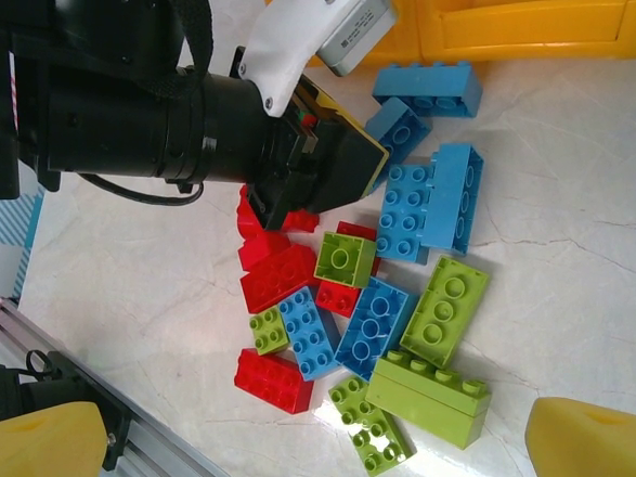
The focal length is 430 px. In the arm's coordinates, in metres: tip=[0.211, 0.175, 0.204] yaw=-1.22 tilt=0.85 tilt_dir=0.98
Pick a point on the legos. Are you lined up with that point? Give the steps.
Legos: pixel (404, 211)
Where the gripper would land if lowered straight down: (497, 372)
Offset right in the picture ≈ -0.044 m
Offset up in the picture ≈ 0.103 m
Picture right, in the arm's axes = (cos(yaw), sin(yaw)) = (cos(-1.22), sin(-1.22)) = (0.344, -0.939)
Picture up, in the arm's axes = (-sin(yaw), cos(yaw)) = (0.939, 0.344)
Move = offset right · picture right + offset up · picture up = -0.044 · (0.344, -0.939) + 0.103 · (0.939, 0.344) = (0.082, 0.077) m
Target = tip + move = (0.211, 0.175) + (0.082, 0.077) = (0.293, 0.252) m
Length of the move = √(0.082² + 0.077²) = 0.112 m
Lined up (within 0.02 m)? 0.112 ≥ 0.02, so no
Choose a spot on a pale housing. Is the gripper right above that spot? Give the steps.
Pale housing: pixel (350, 28)
Where the gripper would land if lowered straight down: (497, 372)
Offset right in the picture ≈ -0.027 m
Offset up in the picture ≈ 0.163 m
Picture right, in the arm's axes = (cos(yaw), sin(yaw)) = (cos(-1.22), sin(-1.22)) = (0.344, -0.939)
Picture up, in the arm's axes = (-sin(yaw), cos(yaw)) = (0.939, 0.344)
Move = offset right · picture right + offset up · picture up = -0.027 · (0.344, -0.939) + 0.163 · (0.939, 0.344) = (0.144, 0.081) m
Target = tip + move = (0.211, 0.175) + (0.144, 0.081) = (0.355, 0.256) m
Length of the move = √(0.144² + 0.081²) = 0.165 m
Lined up (within 0.02 m)? 0.165 ≥ 0.02, so no
